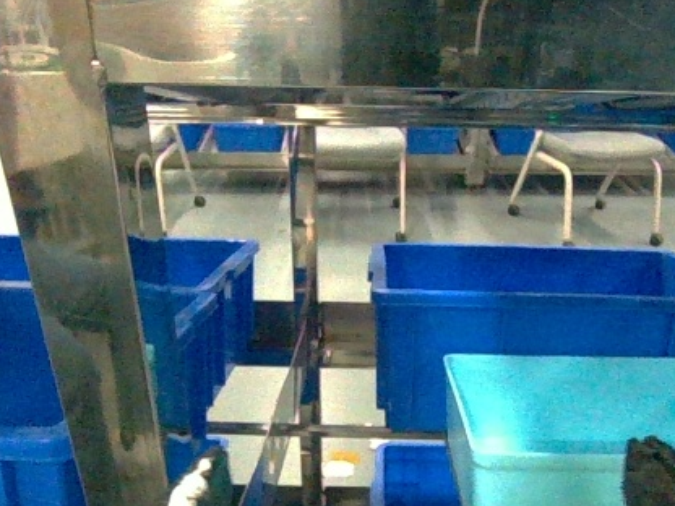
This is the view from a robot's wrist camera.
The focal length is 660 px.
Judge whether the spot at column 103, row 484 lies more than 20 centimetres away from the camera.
Yes
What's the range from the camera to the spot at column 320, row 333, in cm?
About 107.7 centimetres
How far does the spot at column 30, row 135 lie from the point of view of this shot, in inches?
About 8.2 inches
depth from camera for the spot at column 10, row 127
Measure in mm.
About 209 millimetres
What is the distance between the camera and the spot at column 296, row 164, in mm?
About 981 millimetres
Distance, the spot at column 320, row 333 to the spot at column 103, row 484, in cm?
About 81.1 centimetres
